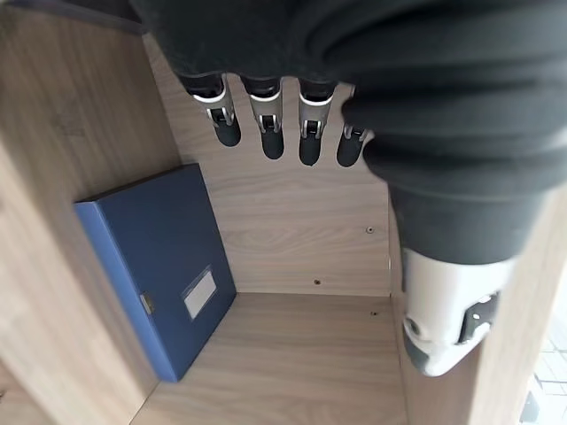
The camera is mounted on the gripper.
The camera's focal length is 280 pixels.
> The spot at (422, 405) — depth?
0.230 m
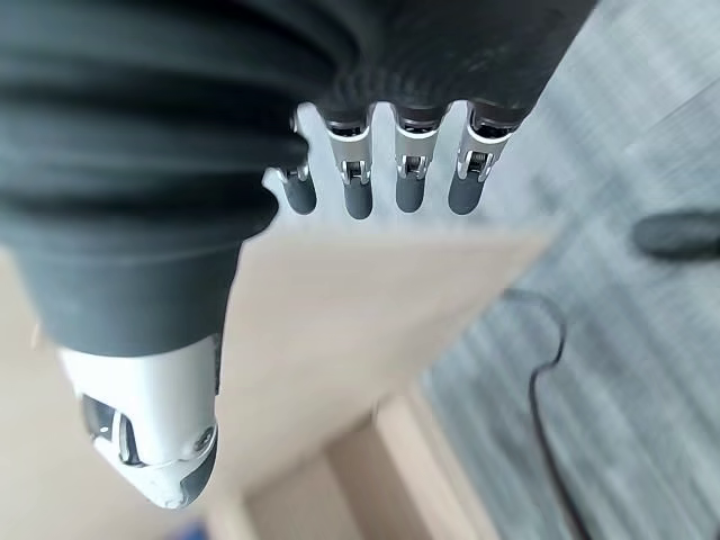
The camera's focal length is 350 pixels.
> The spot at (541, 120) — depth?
0.589 m
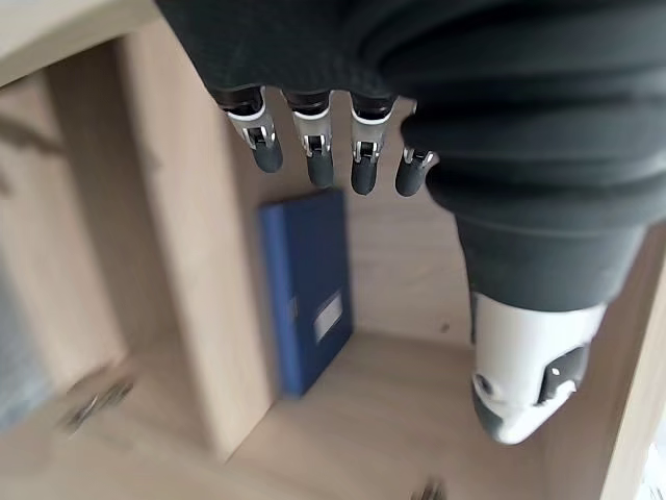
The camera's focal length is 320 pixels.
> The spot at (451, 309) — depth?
0.589 m
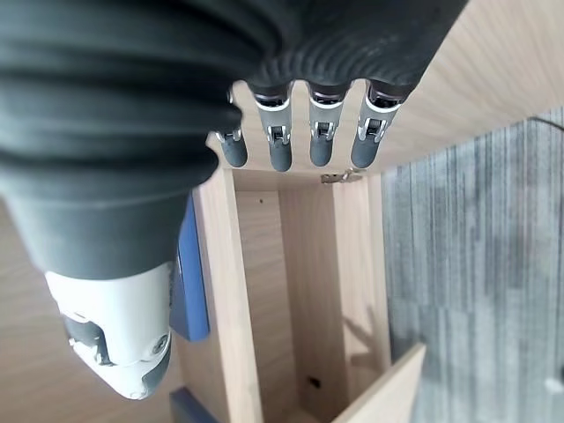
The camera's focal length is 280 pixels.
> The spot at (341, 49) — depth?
0.065 m
